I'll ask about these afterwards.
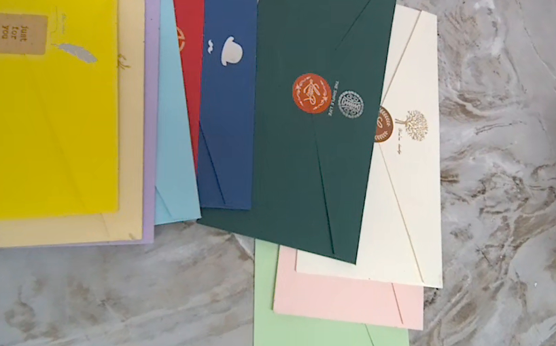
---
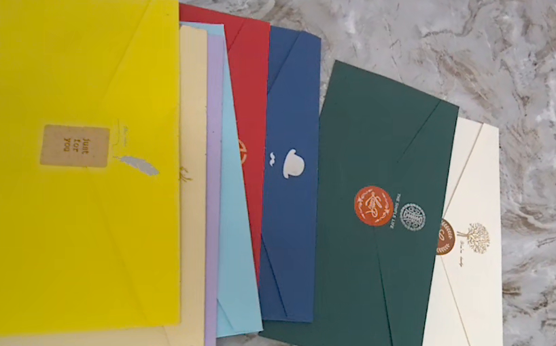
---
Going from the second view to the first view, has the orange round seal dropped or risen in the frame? risen
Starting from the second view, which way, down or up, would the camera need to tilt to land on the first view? down
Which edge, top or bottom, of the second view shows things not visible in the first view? top
